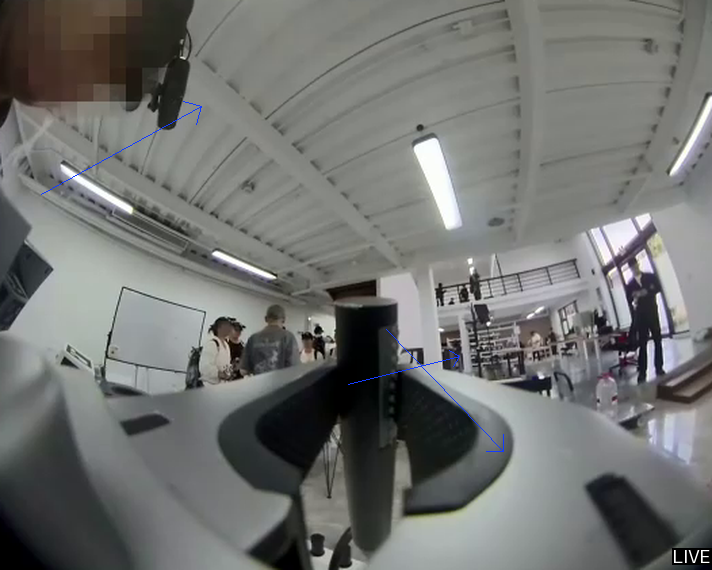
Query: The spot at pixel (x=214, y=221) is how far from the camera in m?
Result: 2.46m
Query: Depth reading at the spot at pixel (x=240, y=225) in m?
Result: 2.69m
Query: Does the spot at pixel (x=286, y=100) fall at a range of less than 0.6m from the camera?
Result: No
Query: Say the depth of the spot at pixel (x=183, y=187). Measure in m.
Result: 1.87m
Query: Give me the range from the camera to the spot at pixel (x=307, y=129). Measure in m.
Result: 1.34m
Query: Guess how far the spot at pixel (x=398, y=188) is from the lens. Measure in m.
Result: 2.00m
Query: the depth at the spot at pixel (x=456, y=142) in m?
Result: 1.38m
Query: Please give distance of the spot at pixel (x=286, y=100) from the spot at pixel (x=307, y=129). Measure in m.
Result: 0.29m
